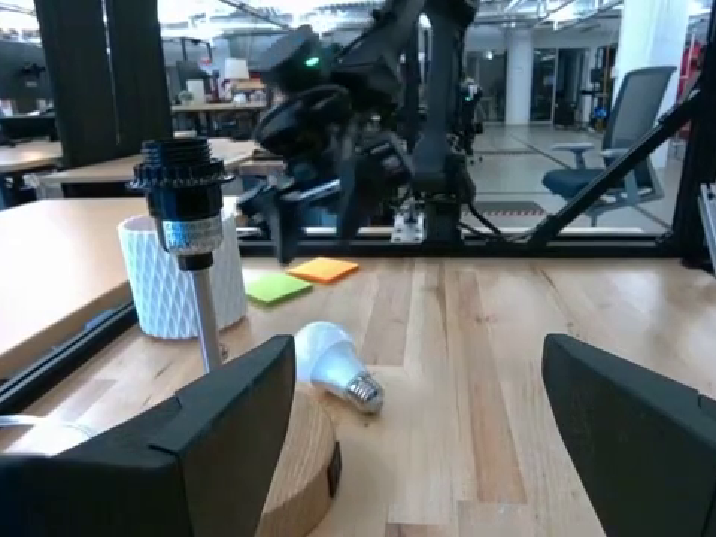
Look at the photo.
more distant of point (100, 137) / point (199, 73): Point (199, 73).
farther from viewpoint point (630, 248) vs point (330, 93): Point (630, 248).
point (407, 260) depth: 0.75 meters.
distance from point (630, 248) to point (330, 93): 0.53 meters.
depth to point (146, 63): 2.97 meters.
point (557, 136) camera distance: 4.35 meters.
